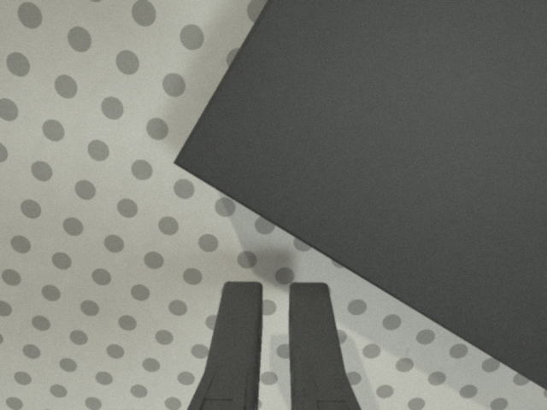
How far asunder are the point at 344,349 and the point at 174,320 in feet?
0.15

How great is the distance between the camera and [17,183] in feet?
0.31

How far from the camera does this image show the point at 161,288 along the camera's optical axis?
0.10 m

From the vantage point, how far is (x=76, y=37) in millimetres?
82

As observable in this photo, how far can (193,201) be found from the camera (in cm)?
9.4

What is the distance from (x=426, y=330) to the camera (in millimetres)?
105

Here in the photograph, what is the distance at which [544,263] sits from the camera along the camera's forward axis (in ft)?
0.24

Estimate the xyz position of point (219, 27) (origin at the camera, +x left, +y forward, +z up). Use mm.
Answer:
(11, 81, 36)

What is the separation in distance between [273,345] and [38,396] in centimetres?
7.0

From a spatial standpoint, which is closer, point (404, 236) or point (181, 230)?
point (404, 236)

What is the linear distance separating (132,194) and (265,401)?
69 millimetres

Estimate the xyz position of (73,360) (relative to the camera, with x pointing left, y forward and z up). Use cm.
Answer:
(5.5, 11.1, -4.3)

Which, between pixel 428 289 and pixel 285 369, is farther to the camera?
pixel 285 369

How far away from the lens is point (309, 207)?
2.83 inches

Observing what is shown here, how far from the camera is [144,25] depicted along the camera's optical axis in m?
0.08

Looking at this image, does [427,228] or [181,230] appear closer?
[427,228]

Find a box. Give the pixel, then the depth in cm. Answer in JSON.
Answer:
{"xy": [400, 153], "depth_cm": 6.8}

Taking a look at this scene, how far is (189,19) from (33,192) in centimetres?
5.4
